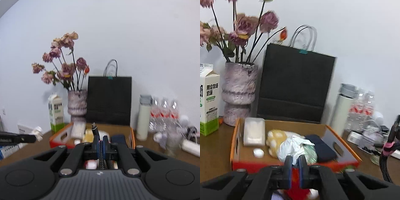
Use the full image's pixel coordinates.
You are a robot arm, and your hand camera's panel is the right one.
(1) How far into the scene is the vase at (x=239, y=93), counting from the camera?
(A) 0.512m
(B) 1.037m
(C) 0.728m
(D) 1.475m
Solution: (A) 0.512m
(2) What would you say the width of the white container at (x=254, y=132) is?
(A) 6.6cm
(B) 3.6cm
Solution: (A) 6.6cm
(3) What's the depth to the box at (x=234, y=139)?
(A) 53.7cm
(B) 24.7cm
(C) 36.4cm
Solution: (C) 36.4cm
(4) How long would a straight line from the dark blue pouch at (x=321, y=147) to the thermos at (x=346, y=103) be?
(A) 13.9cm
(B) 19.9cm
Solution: (B) 19.9cm
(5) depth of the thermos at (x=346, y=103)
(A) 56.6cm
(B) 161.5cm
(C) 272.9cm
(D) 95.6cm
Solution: (A) 56.6cm
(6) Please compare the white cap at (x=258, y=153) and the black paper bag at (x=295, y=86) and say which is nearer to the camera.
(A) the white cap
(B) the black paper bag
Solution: (A) the white cap
